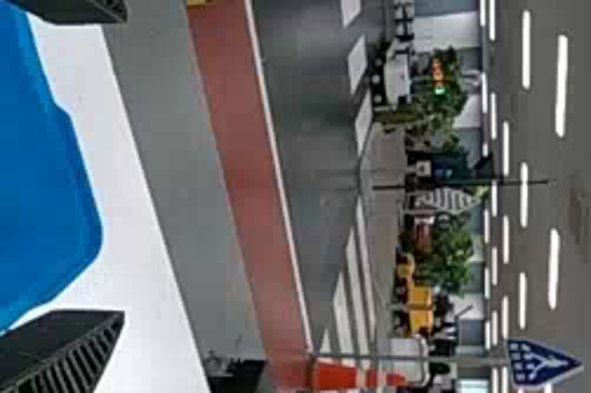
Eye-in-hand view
To centre the blue sign in the next shot, should the wrist yaw left or right?
Right
If a spotlight crossed the photo starting at the right edge, would it light the blue sign after or before lighting the centre?
Before
